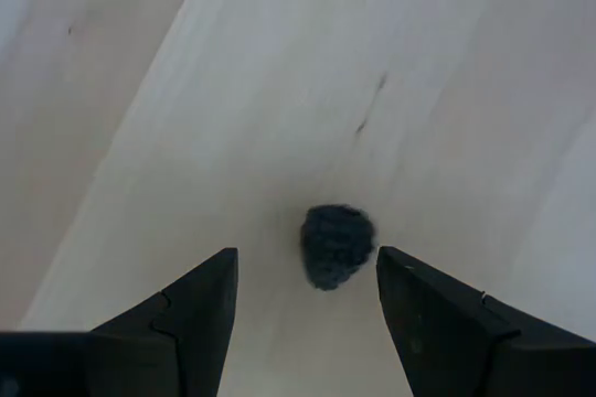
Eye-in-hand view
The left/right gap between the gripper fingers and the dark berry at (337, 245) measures 1 centimeter to the right.
